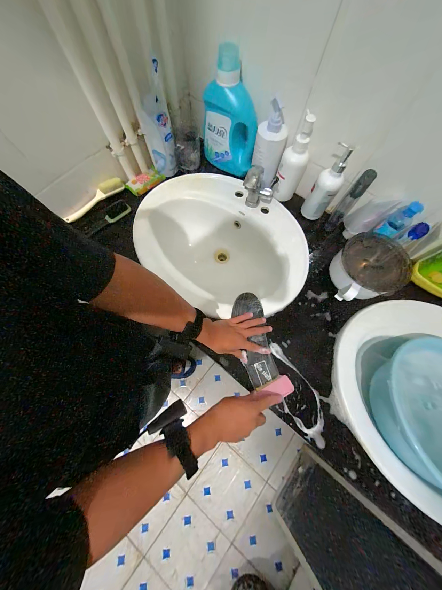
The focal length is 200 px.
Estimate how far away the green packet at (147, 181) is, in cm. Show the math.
Endpoints: (131, 191), (158, 172)
True size: about 10.9 cm
Size in the image = sqrt((158 - 131)^2 + (191 - 172)^2) = 33 px
Distance from the camera = focal length * true size / size in the image = 200 * 10.9 / 33 = 66.1 cm
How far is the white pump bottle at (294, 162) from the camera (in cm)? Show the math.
Endpoints: (310, 113), (280, 202)
True size: about 26.3 cm
Size in the image = sqrt((310 - 280)^2 + (202 - 113)^2) = 94 px
Distance from the camera = focal length * true size / size in the image = 200 * 26.3 / 94 = 56.0 cm
